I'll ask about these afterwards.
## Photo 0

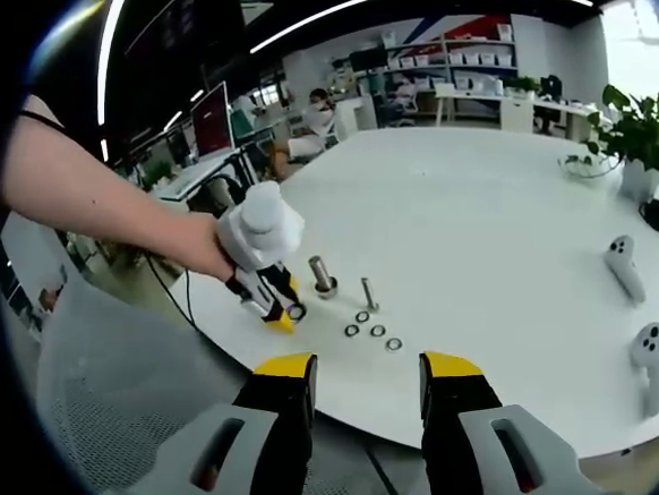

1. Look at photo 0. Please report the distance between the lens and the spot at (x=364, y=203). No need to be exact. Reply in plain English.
It's about 0.55 metres away.
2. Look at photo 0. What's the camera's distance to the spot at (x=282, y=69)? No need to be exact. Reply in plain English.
Depth: 4.26 metres.
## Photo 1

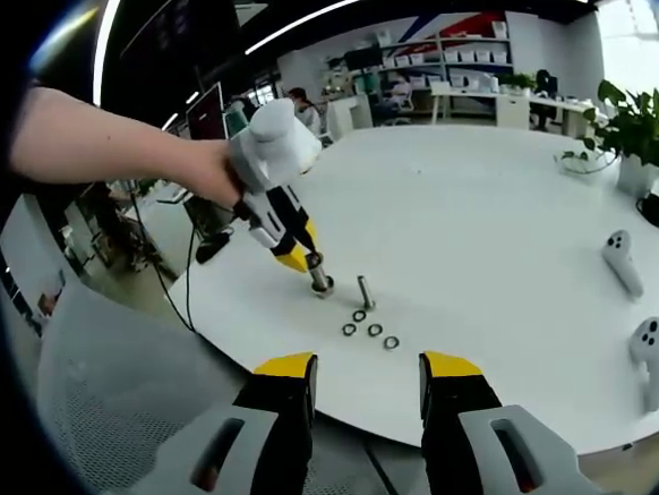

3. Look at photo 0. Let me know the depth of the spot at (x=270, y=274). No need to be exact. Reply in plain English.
0.31 metres, roughly.
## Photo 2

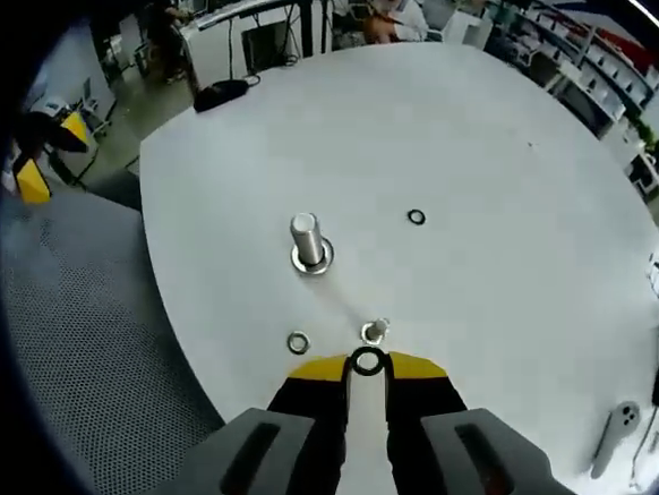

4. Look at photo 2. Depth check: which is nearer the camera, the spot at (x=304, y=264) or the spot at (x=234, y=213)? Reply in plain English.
The closer one is the spot at (x=304, y=264).
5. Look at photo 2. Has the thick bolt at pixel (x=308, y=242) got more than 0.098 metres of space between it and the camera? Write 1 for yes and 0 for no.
1
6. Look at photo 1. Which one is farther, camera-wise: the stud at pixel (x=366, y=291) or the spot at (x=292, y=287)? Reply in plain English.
The spot at (x=292, y=287).
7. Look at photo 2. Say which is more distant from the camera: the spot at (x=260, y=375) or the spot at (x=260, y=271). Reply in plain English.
Probably the spot at (x=260, y=271).
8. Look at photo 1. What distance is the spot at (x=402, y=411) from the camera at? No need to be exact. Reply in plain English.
Somewhere near 0.20 metres.
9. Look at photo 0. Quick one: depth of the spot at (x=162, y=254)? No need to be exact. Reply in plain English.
Somewhere near 0.20 metres.
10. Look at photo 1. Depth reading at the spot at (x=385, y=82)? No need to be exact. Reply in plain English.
The depth is 3.83 metres.
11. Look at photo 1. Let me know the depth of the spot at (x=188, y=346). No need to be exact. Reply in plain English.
Roughly 0.36 metres from the viewpoint.
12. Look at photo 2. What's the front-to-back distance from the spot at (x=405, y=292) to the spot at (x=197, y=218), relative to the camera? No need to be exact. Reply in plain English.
Around 0.05 metres deeper.
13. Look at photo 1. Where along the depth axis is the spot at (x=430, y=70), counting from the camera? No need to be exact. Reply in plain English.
It's 3.63 metres away.
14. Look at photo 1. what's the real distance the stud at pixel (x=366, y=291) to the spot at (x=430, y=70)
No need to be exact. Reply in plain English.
~5.37 metres
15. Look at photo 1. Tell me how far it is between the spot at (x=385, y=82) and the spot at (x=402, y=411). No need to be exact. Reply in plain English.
approx 5.10 metres
